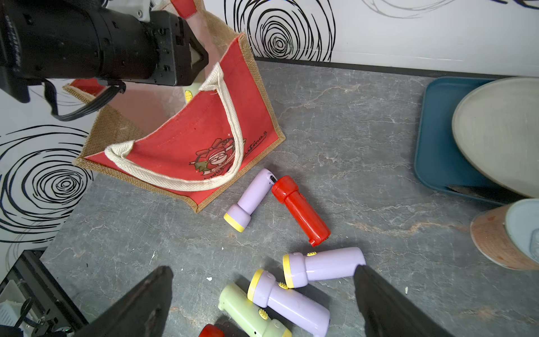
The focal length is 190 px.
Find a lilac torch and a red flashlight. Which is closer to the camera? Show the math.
Lilac torch: at (334, 263), depth ≈ 28.2 cm
Red flashlight: at (285, 188), depth ≈ 33.8 cm
Depths: 28.2 < 33.8
Closer: lilac torch
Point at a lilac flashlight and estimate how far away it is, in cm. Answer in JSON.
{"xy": [268, 293], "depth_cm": 28.6}
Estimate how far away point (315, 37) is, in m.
0.473
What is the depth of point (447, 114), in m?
0.341
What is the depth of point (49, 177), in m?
0.522
